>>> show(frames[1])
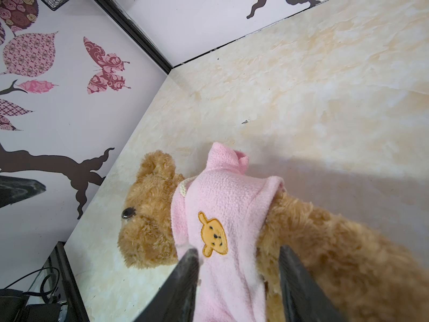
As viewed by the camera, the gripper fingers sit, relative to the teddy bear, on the right.
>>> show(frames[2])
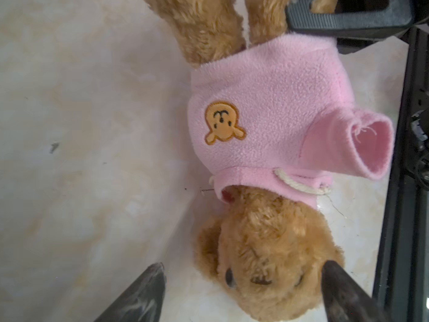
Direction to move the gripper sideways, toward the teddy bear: right.
